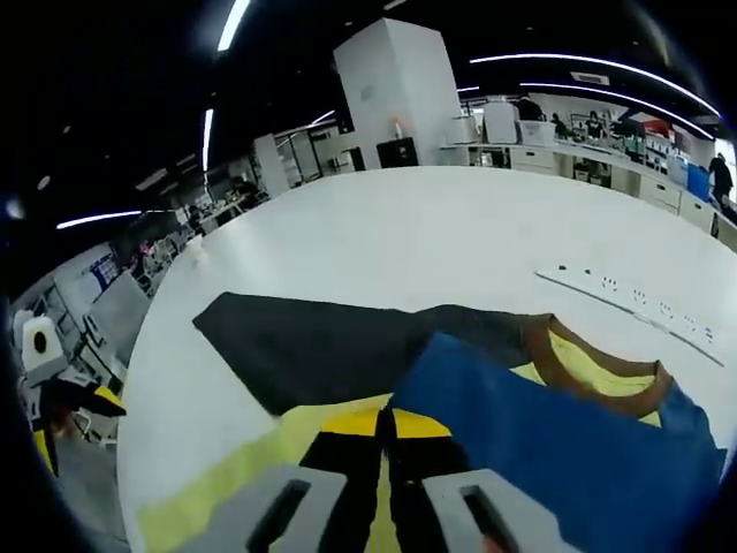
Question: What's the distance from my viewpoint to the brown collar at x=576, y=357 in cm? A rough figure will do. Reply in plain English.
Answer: I'd say 13 centimetres.

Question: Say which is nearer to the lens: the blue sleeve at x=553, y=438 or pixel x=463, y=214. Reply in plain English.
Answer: That would be the blue sleeve at x=553, y=438.

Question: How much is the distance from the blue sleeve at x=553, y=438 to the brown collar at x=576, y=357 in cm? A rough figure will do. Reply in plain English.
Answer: I get 7 centimetres.

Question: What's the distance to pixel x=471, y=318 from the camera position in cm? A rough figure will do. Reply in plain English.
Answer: Depth: 19 centimetres.

